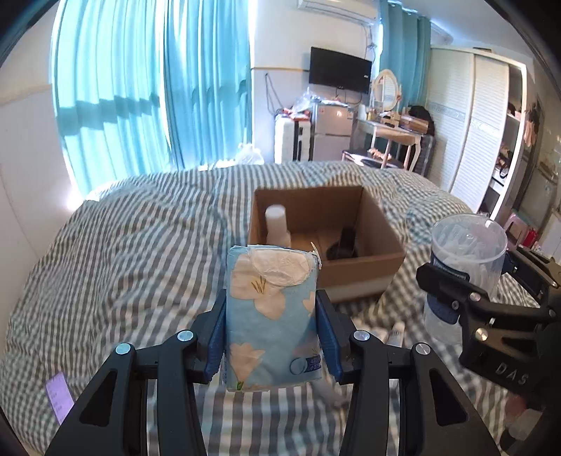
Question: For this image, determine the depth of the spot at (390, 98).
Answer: 184.7 cm

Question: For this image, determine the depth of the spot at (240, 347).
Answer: 8.8 cm

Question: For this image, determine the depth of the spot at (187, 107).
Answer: 181.6 cm

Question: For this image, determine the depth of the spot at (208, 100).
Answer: 183.3 cm

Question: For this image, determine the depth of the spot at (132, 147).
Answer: 117.6 cm

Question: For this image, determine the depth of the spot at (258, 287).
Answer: 9.9 cm

